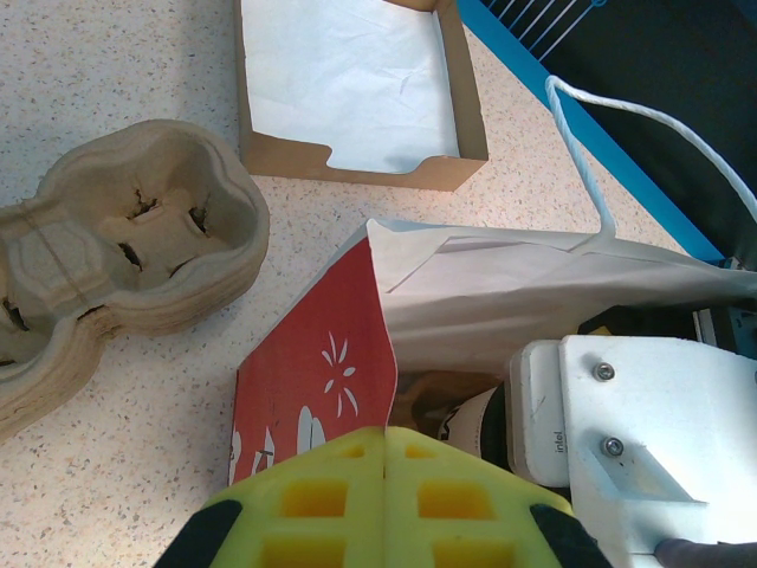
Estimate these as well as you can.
[request] To aim at the cardboard box at (266, 154), where should the TCP go, across and up or down, in centimetres? Count left and up as positive.
[reply] (9.1, 0.2)
[request] How much approach distance remains between the fingertips and the cardboard box at (266, 154), in centimetres?
[reply] 28.5
